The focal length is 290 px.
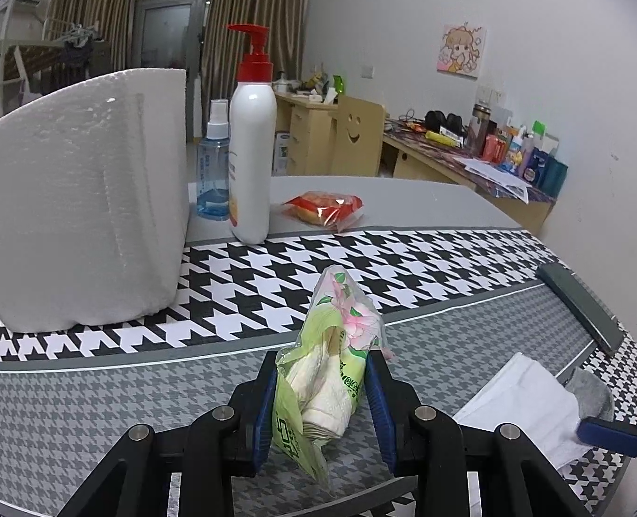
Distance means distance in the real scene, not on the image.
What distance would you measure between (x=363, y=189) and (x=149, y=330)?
0.343 meters

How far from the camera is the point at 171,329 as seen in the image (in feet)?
0.581

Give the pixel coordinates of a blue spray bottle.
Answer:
[213,178]

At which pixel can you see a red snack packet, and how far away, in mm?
(326, 206), 305 mm

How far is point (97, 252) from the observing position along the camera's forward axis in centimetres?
13.2

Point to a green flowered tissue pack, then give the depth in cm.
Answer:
(330, 356), 10.3 cm

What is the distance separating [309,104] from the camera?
60.59 inches

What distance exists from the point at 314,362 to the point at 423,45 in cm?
187.7

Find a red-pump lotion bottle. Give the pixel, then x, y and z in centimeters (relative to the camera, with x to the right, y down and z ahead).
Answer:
[251,164], at (-5.5, -7.8, 22.4)

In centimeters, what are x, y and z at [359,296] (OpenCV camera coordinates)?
(2.0, 1.8, 13.6)

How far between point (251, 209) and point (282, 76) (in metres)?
3.383

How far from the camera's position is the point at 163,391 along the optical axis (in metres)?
0.139

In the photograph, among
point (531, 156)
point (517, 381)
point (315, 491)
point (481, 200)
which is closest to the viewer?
point (315, 491)

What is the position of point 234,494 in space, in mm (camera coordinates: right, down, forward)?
(-42, 112, 99)

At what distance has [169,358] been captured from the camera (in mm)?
158

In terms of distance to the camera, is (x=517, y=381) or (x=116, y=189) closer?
(x=116, y=189)

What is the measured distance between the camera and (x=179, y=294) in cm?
20.5

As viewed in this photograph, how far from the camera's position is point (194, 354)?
16.4cm

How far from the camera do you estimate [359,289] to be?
0.456 feet

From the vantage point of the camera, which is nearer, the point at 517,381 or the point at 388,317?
the point at 517,381

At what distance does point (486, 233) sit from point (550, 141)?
89.1cm

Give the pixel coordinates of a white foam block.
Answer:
(72, 201)
